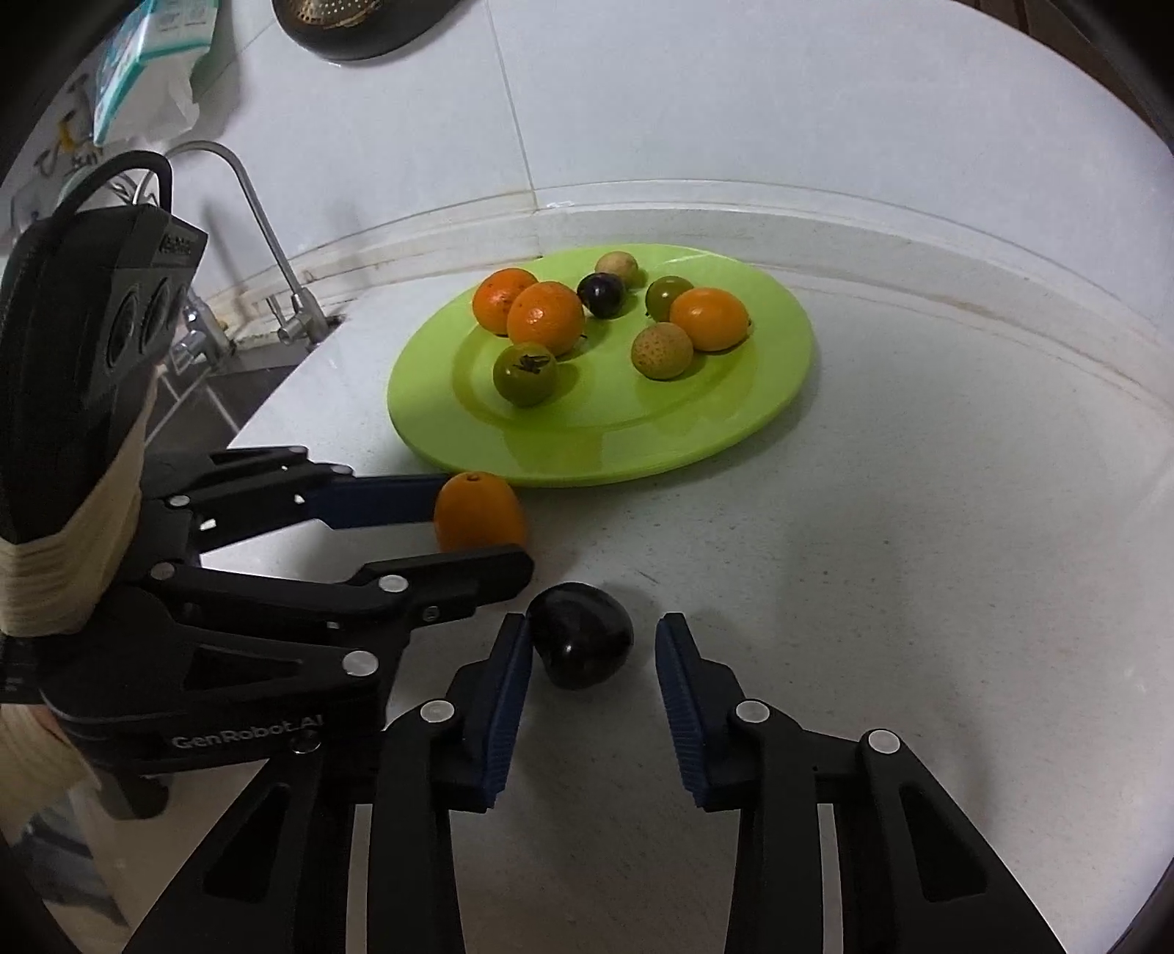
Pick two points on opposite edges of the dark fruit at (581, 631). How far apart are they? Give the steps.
True span ≈ 2.8 cm
Edges: (559, 584), (604, 680)
Span in pixels = √((604 - 559)² + (680 - 584)²) = 106 px
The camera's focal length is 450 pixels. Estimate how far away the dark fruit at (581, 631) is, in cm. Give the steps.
Distance from the camera = focal length × true span / span in pixels = 450 × 2.8 / 106 = 11.9 cm
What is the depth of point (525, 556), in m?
0.137
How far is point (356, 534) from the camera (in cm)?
17.7
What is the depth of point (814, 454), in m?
0.164
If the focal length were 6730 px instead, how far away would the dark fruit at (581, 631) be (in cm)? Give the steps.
Distance from the camera = focal length × true span / span in pixels = 6730 × 2.8 / 106 = 177.8 cm
